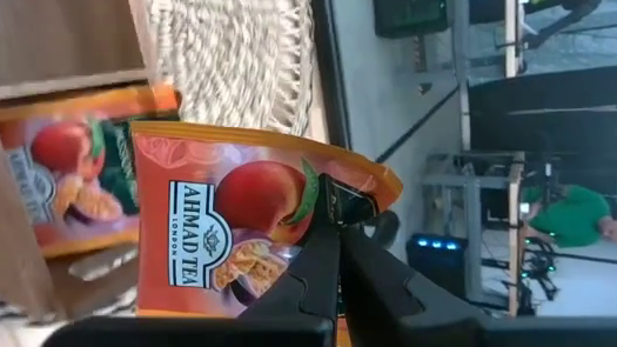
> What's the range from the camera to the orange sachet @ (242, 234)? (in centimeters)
The depth is 11 cm.
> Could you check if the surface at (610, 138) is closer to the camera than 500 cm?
yes
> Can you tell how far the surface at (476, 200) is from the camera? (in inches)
Somewhere near 119 in.
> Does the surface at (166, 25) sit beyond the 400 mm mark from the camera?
no
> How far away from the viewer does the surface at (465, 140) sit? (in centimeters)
Estimated at 380 cm.
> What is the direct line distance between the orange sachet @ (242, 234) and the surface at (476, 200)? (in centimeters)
Approximately 321 cm.
